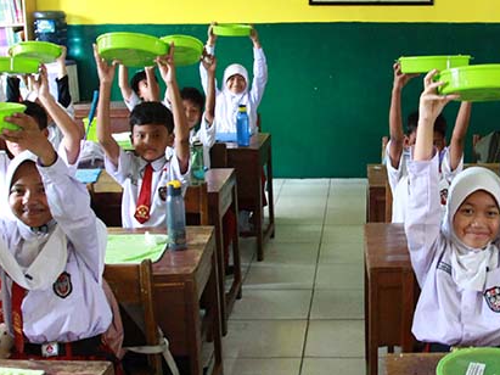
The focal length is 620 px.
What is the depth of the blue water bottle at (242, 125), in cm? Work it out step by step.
Endpoints: (242, 104), (244, 146)
Real size ≈ 27.4 cm
Apparent size = √((244 − 242)² + (146 − 104)²) = 42 px
Distance = focal length × real size / apparent size = 620 × 27.4 / 42 = 404.5 cm
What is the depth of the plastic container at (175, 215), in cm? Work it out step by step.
Endpoints: (175, 179), (177, 250)
Real size ≈ 25.0 cm
Apparent size = √((177 − 175)² + (250 − 179)²) = 71 px
Distance = focal length × real size / apparent size = 620 × 25.0 / 71 = 218.3 cm
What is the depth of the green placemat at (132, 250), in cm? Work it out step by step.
Endpoints: (106, 249), (167, 247)
Real size ≈ 21.9 cm
Apparent size = √((167 − 106)² + (249 − 247)²) = 61 px
Distance = focal length × real size / apparent size = 620 × 21.9 / 61 = 222.6 cm
